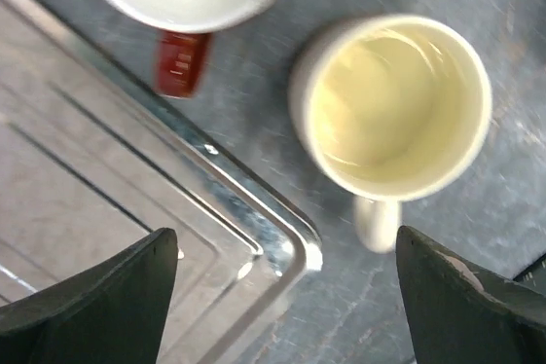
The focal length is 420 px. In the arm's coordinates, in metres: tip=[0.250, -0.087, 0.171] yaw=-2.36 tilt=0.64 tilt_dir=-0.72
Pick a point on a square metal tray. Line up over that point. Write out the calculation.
Square metal tray: pixel (17, 171)
Where the gripper would land: (298, 154)
Offset right in the image ≈ -0.212 m
Offset up in the image ≈ -0.012 m
Image right, in the arm's axes = (cos(yaw), sin(yaw)) = (cos(-2.36), sin(-2.36)) = (-0.710, -0.704)
Image up, in the arm's axes = (-sin(yaw), cos(yaw)) = (0.704, -0.710)
Move = offset right × image right + offset up × image up = -0.212 × (-0.710, -0.704) + (-0.012) × (0.704, -0.710) = (0.142, 0.158) m
Goal = tip + move = (0.250, -0.087) + (0.142, 0.158) = (0.392, 0.071) m
Length of the move = √(0.142² + 0.158²) = 0.212 m
Lined up already (within 0.02 m)? 0.212 ≥ 0.02, so no
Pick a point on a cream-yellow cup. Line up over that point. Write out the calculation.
Cream-yellow cup: pixel (396, 103)
Where the gripper would land: (298, 154)
Offset right in the image ≈ 0.068 m
Offset up in the image ≈ 0.037 m
Image right, in the arm's axes = (cos(yaw), sin(yaw)) = (cos(-2.36), sin(-2.36)) = (-0.710, -0.704)
Image up, in the arm's axes = (-sin(yaw), cos(yaw)) = (0.704, -0.710)
Move = offset right × image right + offset up × image up = 0.068 × (-0.710, -0.704) + 0.037 × (0.704, -0.710) = (-0.022, -0.074) m
Goal = tip + move = (0.250, -0.087) + (-0.022, -0.074) = (0.228, -0.161) m
Length of the move = √((-0.022)² + (-0.074)²) = 0.077 m
Lined up already (within 0.02 m)? 0.077 ≥ 0.02, so no
